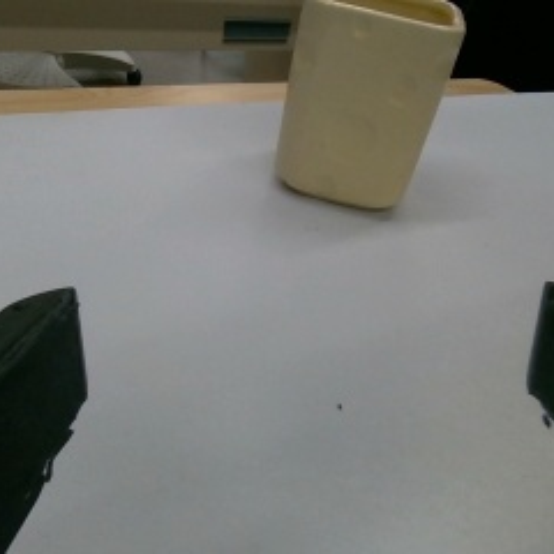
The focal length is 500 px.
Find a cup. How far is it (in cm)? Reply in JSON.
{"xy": [377, 47], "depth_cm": 24.2}
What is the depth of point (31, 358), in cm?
7.1
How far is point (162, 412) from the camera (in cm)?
18.2
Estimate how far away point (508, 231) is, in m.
0.315
